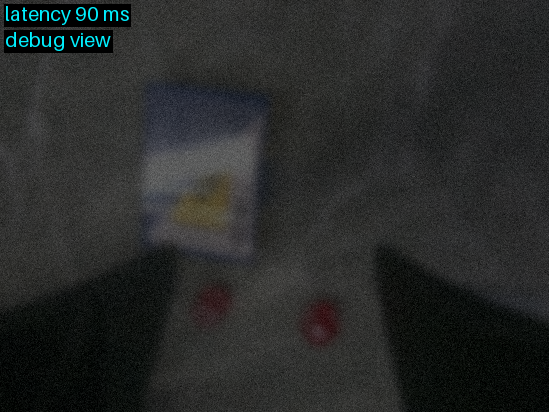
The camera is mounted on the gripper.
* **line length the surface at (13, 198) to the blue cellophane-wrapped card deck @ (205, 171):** 5.4 inches
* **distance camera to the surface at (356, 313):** 8.9 inches
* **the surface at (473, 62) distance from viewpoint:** 7.2 inches
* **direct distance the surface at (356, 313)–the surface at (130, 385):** 5.9 inches
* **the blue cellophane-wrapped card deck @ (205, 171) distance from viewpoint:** 7.7 inches
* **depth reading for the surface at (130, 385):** 4.3 inches
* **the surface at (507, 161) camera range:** 7.5 inches
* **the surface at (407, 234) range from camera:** 8.2 inches
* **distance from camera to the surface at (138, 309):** 4.5 inches
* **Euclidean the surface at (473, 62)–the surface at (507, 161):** 2.2 inches
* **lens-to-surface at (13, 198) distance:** 9.5 inches
